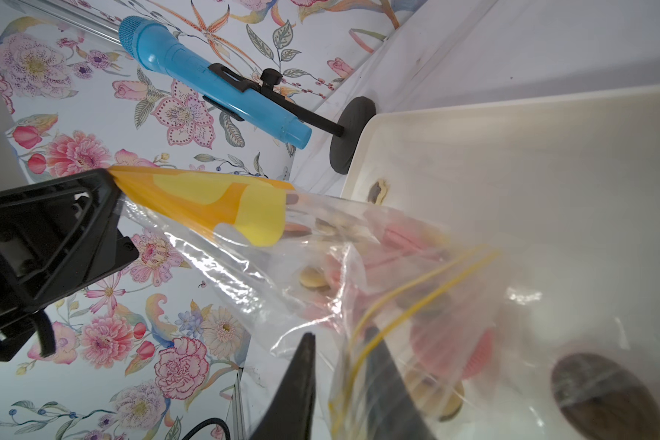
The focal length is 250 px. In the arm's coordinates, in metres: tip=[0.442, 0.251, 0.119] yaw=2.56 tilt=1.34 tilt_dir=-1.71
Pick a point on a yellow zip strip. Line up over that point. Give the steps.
Yellow zip strip: pixel (377, 340)
Where the gripper would land: (488, 364)
Gap right in the image ≈ 0.017 m (measured parallel to the ground, though from here the point appears left of the landing spot)
Gap up in the image ≈ 0.002 m
Image right, in the arm's axes = (cos(yaw), sin(yaw)) = (cos(2.56), sin(2.56)) = (-0.836, 0.549)
Image up, in the arm's axes = (-sin(yaw), cos(yaw)) = (-0.549, -0.836)
Move = gap right * image right + gap up * image up = 0.017 * (-0.836, 0.549) + 0.002 * (-0.549, -0.836) = (-0.015, 0.008) m
Goal = tip + move = (0.442, 0.251) + (-0.015, 0.008) = (0.427, 0.259) m
Length of the move = sqrt((-0.015)^2 + 0.008^2) = 0.017 m
Lined up before the move (within 0.02 m)? 0.017 < 0.02, so yes
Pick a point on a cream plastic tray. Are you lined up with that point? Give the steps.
Cream plastic tray: pixel (566, 180)
Where the gripper would land: (488, 364)
Gap right in the image ≈ 0.066 m
Gap up in the image ≈ 0.069 m
Image right, in the arm's axes = (cos(yaw), sin(yaw)) = (cos(2.56), sin(2.56)) = (-0.836, 0.549)
Image up, in the arm's axes = (-sin(yaw), cos(yaw)) = (-0.549, -0.836)
Move = gap right * image right + gap up * image up = 0.066 * (-0.836, 0.549) + 0.069 * (-0.549, -0.836) = (-0.093, -0.021) m
Goal = tip + move = (0.442, 0.251) + (-0.093, -0.021) = (0.349, 0.230) m
Length of the move = sqrt((-0.093)^2 + (-0.021)^2) = 0.095 m
Lined up (within 0.02 m)? 0.095 >= 0.02, so no
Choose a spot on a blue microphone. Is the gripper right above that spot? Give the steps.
Blue microphone: pixel (149, 42)
Where the gripper would land: (488, 364)
Gap right in the image ≈ -0.114 m
Gap up in the image ≈ 0.274 m
Image right, in the arm's axes = (cos(yaw), sin(yaw)) = (cos(2.56), sin(2.56)) = (-0.836, 0.549)
Image up, in the arm's axes = (-sin(yaw), cos(yaw)) = (-0.549, -0.836)
Move = gap right * image right + gap up * image up = -0.114 * (-0.836, 0.549) + 0.274 * (-0.549, -0.836) = (-0.055, -0.292) m
Goal = tip + move = (0.442, 0.251) + (-0.055, -0.292) = (0.387, -0.041) m
Length of the move = sqrt((-0.055)^2 + (-0.292)^2) = 0.297 m
Lined up (within 0.02 m)? 0.297 >= 0.02, so no
